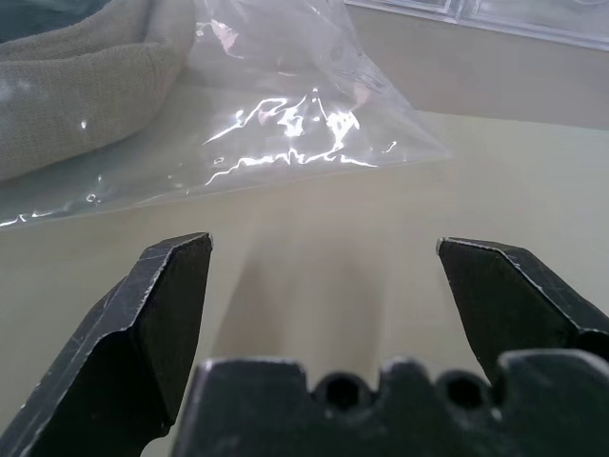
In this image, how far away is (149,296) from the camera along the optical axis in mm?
63

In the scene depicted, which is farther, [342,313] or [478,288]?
[342,313]

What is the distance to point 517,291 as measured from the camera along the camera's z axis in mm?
71

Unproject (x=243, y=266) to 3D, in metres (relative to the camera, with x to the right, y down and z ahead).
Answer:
(-0.019, 0.013, 0.125)

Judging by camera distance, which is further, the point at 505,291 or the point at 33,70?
the point at 33,70

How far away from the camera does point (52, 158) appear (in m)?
0.113

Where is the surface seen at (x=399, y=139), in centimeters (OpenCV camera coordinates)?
(4.3, -3.8, 16.3)

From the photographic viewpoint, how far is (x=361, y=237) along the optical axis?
0.135 meters

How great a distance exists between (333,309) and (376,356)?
0.019 m

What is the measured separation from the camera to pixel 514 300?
0.071 meters

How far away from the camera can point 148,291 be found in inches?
2.53

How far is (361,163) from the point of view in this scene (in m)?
0.152

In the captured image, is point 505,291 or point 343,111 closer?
point 505,291

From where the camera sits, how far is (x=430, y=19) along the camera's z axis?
276mm

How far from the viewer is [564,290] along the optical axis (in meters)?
0.066

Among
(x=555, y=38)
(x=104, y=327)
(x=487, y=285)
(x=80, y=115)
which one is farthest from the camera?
(x=555, y=38)

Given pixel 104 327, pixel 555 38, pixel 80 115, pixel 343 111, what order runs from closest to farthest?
1. pixel 104 327
2. pixel 80 115
3. pixel 343 111
4. pixel 555 38

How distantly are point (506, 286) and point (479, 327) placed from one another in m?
0.016

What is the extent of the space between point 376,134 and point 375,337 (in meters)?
0.089

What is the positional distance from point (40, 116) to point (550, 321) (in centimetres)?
13.3

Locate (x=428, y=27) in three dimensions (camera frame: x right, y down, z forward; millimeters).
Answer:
(95, -147, 272)

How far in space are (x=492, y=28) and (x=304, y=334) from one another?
0.903 ft

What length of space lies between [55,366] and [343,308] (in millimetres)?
81
